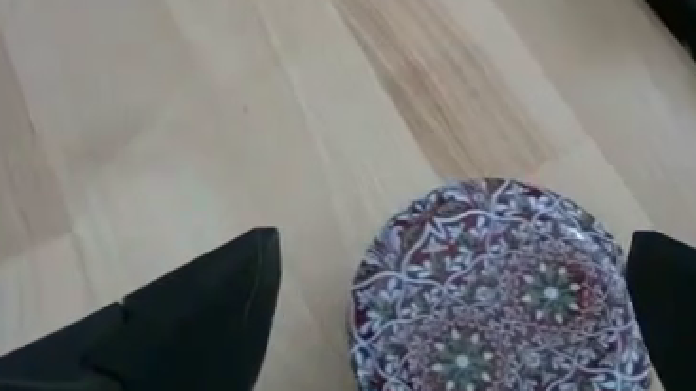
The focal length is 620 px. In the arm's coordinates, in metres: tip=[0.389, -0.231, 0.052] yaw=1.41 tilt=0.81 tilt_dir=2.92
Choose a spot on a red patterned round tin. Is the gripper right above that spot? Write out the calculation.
Red patterned round tin: at (499, 304)
Going straight down, the gripper lands at: (439, 279)
Gap right in the picture ≈ 0.012 m
Gap up in the picture ≈ -0.005 m
Picture right, in the arm's axes = (cos(yaw), sin(yaw)) = (cos(1.41), sin(1.41)) = (0.160, 0.987)
Picture up, in the arm's axes = (-sin(yaw), cos(yaw)) = (-0.987, 0.160)
Move = gap right × picture right + gap up × picture up = 0.012 × (0.160, 0.987) + (-0.005) × (-0.987, 0.160) = (0.007, 0.011) m
Target = tip + move = (0.389, -0.231) + (0.007, 0.011) = (0.396, -0.220) m
Distance to move = √(0.007² + 0.011²) = 0.013 m
Lined up (within 0.02 m)? 0.013 < 0.02, so yes
